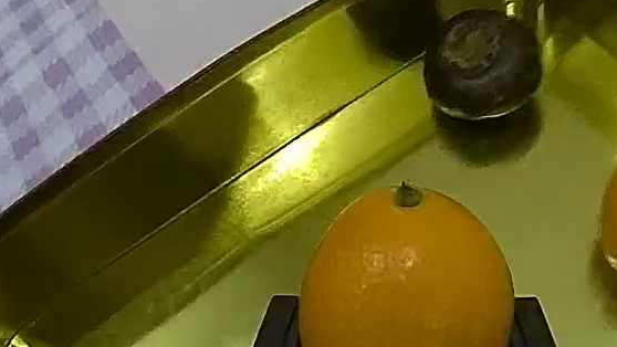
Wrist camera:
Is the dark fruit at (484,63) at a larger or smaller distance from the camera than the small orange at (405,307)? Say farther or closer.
farther
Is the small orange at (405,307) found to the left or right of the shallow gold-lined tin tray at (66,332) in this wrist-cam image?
right
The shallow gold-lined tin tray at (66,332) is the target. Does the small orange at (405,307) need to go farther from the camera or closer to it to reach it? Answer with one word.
farther
